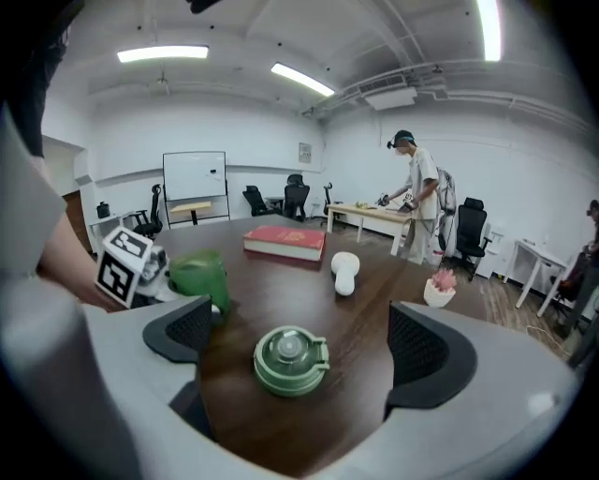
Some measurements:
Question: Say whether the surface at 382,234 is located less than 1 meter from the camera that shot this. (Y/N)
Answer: N

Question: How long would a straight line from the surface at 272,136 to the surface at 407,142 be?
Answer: Close to 3.10 meters.

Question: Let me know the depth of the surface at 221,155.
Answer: Around 2.50 meters.

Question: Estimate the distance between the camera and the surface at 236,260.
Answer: The camera is 0.41 meters from the surface at 236,260.

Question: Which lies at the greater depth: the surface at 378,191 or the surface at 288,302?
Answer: The surface at 378,191 is the more distant one.

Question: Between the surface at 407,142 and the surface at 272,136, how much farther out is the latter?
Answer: Estimated 2.10 meters.

